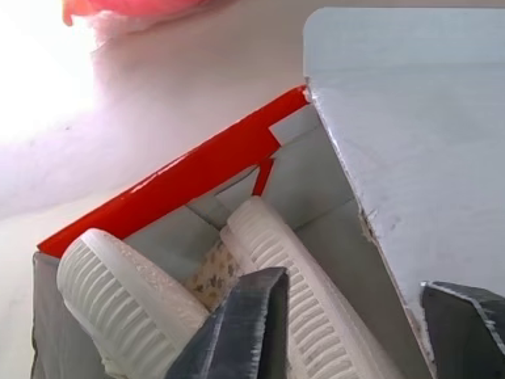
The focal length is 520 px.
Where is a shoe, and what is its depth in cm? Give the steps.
Pixel: (138, 315)
Edges: (96, 344), (166, 274)
Apparent size = sqrt((166 - 96)^2 + (344 - 274)^2) = 99 px
Actual size ≈ 3.4 cm
Depth = focal length * actual size / apparent size = 520 * 3.4 / 99 = 17.9 cm
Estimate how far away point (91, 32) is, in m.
0.433
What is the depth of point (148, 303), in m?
0.173
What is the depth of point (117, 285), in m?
0.178
